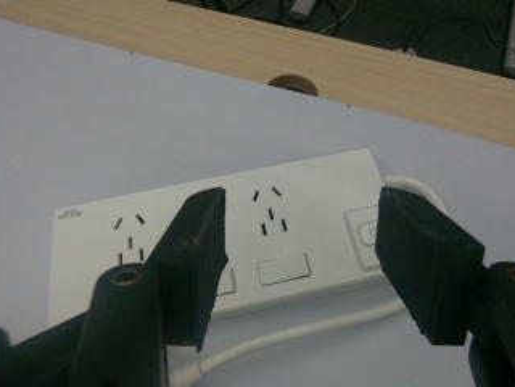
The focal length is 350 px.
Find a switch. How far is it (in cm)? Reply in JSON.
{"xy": [285, 270], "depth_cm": 20.3}
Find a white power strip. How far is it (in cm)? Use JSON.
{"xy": [300, 205], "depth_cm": 22.1}
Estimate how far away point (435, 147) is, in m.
0.266
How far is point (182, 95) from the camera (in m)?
0.293
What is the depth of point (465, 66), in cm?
108.7
